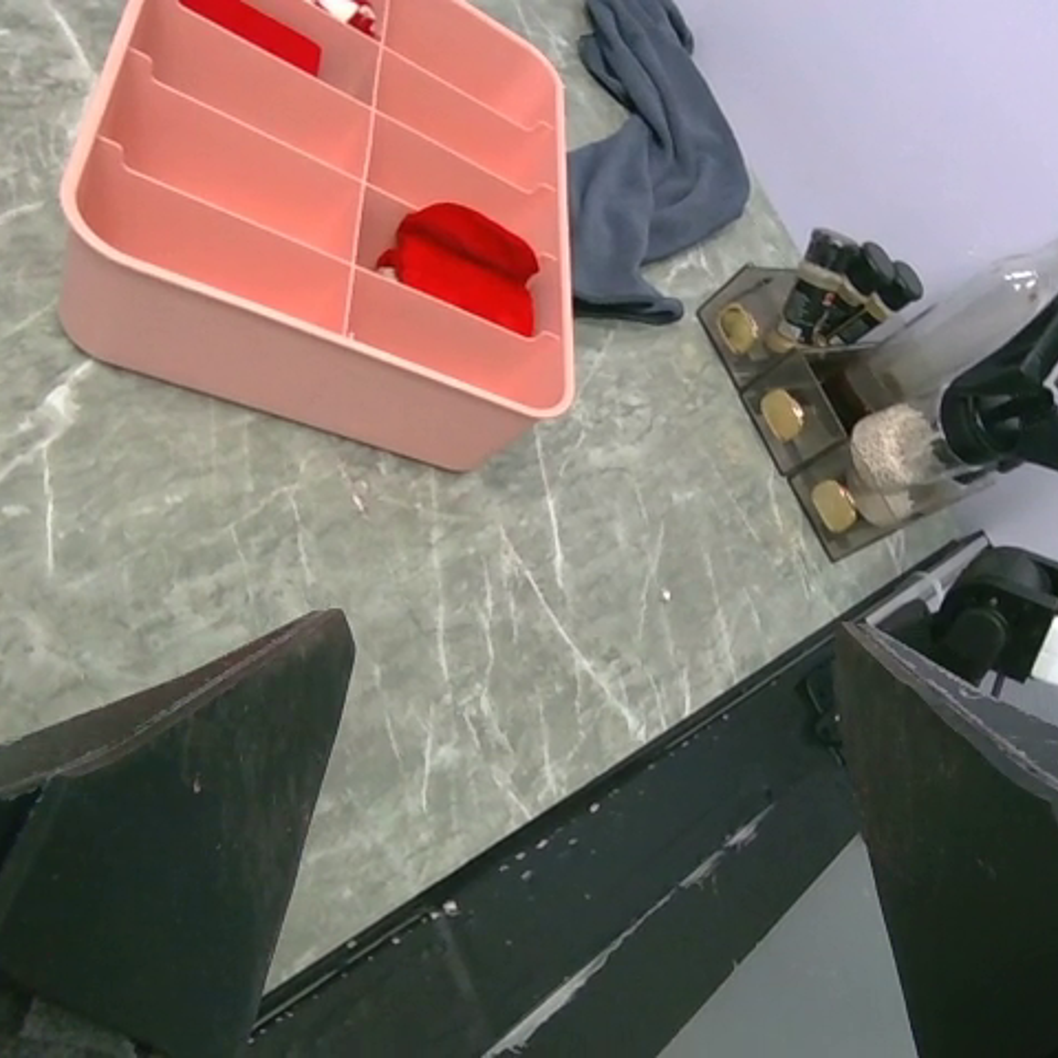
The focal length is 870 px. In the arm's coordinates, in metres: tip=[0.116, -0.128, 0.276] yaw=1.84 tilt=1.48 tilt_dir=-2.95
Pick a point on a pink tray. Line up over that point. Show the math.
Pink tray: pixel (239, 188)
Where the gripper would land: (172, 872)
Gap right in the picture ≈ -0.066 m (measured in the arm's xy plane; from this camera angle, the point appears right of the landing spot)
Gap up in the picture ≈ 0.321 m
Picture right, in the arm's axes = (cos(yaw), sin(yaw)) = (cos(1.84), sin(1.84)) = (-0.266, 0.964)
Picture up, in the arm's axes = (-sin(yaw), cos(yaw)) = (-0.964, -0.266)
Move = gap right · picture right + gap up · picture up = -0.066 · (-0.266, 0.964) + 0.321 · (-0.964, -0.266) = (-0.292, -0.149) m
New position = tip + move = (0.116, -0.128) + (-0.292, -0.149) = (-0.176, -0.277) m
Distance to move = √((-0.292)² + (-0.149)²) = 0.328 m
Lined up before moving (within 0.02 m)? 0.328 ≥ 0.02, so no
